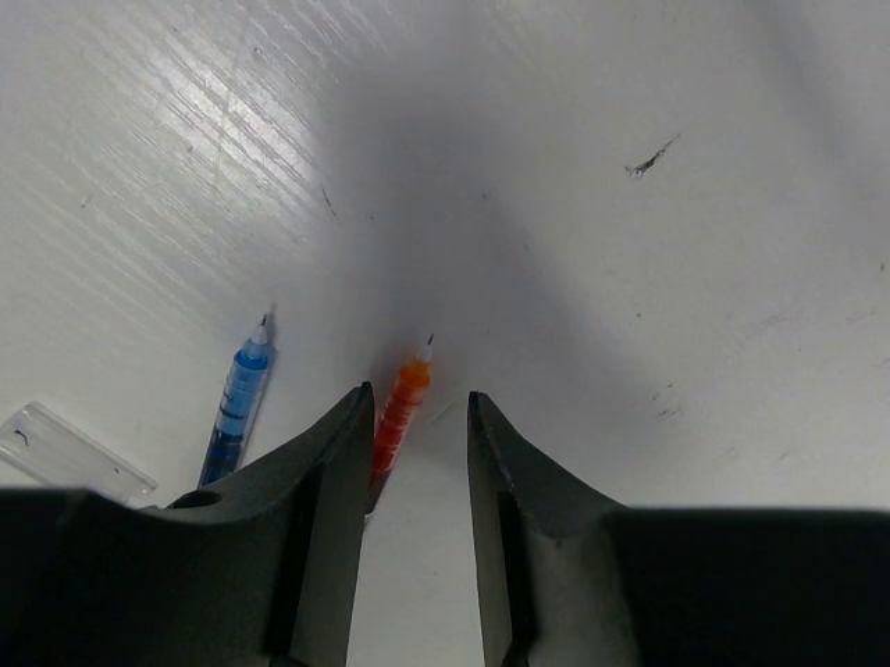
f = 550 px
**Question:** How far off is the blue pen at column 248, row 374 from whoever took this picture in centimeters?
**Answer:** About 14.5 cm

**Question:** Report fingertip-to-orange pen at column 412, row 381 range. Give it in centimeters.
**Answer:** About 0.6 cm

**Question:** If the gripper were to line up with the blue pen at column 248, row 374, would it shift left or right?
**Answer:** Left

